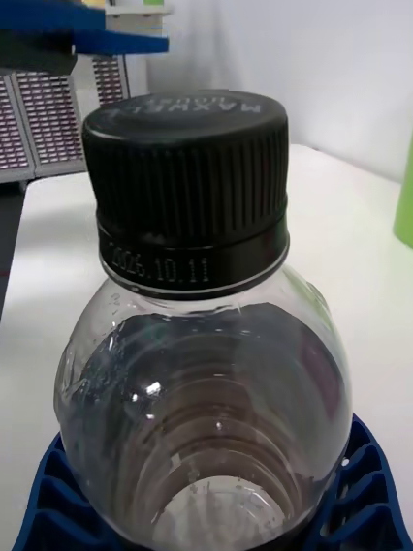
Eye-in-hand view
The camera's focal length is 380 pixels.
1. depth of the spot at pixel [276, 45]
0.91 metres
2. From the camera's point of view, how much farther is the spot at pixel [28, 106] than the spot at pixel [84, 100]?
1.62 metres
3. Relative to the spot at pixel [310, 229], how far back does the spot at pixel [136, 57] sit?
1.88 metres
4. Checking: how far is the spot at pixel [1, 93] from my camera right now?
2.71 metres
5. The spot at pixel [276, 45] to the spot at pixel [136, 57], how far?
1.79 metres
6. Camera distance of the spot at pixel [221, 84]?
1.28 metres
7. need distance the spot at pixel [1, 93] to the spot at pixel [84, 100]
2.02 metres
